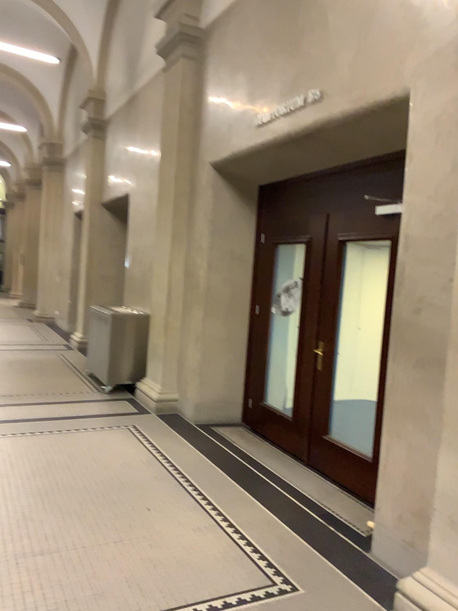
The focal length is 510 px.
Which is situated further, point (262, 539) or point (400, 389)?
point (262, 539)

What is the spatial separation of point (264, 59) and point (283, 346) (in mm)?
2589

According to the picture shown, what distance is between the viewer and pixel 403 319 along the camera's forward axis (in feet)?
9.41

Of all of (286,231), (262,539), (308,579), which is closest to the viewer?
(308,579)

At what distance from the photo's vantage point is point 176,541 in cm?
299

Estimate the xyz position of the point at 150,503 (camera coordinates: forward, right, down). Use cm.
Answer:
(344, -53, 138)

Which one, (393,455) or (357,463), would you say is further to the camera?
(357,463)

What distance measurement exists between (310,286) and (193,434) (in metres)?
1.85

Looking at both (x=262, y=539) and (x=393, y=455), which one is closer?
(x=393, y=455)

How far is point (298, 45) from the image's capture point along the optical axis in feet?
12.9

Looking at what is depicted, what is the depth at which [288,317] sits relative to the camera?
4.89 m

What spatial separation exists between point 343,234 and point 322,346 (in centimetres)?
96

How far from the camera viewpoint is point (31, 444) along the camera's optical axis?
4.34 meters

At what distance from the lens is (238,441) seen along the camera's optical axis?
4859 millimetres

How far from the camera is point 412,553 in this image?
9.07 ft

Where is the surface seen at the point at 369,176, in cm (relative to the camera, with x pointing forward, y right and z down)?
(394, 110, -95)

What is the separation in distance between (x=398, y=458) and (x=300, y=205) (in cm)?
264

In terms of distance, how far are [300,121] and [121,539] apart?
123 inches

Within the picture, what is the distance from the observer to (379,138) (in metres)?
3.53

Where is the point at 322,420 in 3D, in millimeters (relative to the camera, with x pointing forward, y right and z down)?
(4363, 805, 1039)

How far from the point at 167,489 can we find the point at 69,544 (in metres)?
0.93

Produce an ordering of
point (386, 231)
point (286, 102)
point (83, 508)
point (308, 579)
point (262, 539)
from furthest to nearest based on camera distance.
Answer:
point (286, 102)
point (386, 231)
point (83, 508)
point (262, 539)
point (308, 579)

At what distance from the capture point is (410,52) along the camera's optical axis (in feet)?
9.54
